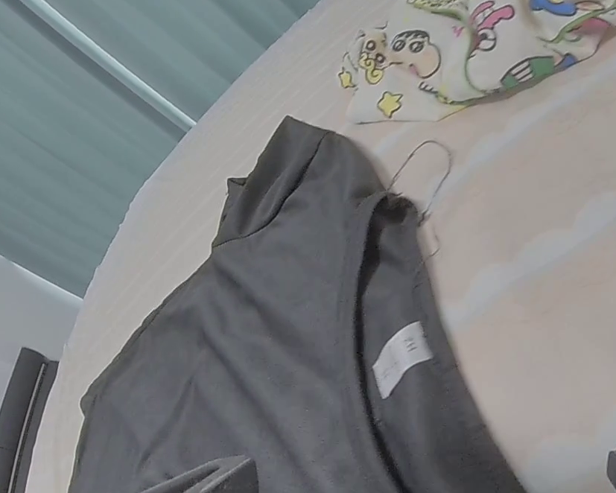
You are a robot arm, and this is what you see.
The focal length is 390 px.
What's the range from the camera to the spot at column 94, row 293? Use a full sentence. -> Looking through the camera, the spot at column 94, row 293 is about 112.1 cm away.
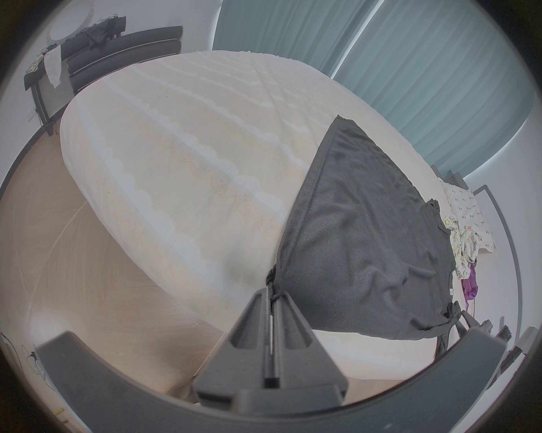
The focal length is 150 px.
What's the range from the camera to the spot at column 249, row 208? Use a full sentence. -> Looking through the camera, the spot at column 249, row 208 is about 12.6 cm away.
